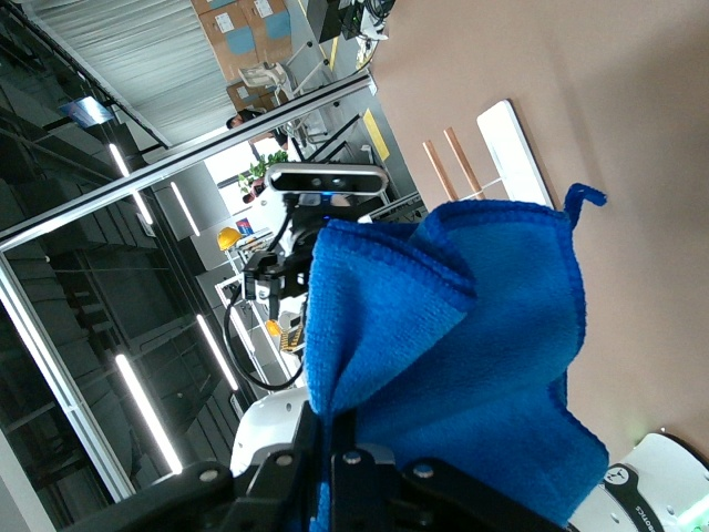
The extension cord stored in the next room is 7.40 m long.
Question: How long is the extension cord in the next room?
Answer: 7.40 m

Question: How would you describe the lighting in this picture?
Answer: The scene is lit by bright overhead tube lights, with the dark ceiling making them stand out.

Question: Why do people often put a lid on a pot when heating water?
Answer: A lid traps heat and steam, so the water boils sooner.

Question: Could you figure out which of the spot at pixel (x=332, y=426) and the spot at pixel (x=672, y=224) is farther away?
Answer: spot at pixel (x=672, y=224)

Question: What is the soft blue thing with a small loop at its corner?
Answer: A cloth towel

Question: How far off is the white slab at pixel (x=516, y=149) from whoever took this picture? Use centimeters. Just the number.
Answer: 75.0

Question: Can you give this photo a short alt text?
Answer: A robot gripper holds up a blue cloth beside a tan surface, with a workshop in the background.

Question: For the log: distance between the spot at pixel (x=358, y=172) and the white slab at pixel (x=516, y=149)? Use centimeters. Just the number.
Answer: 48.2

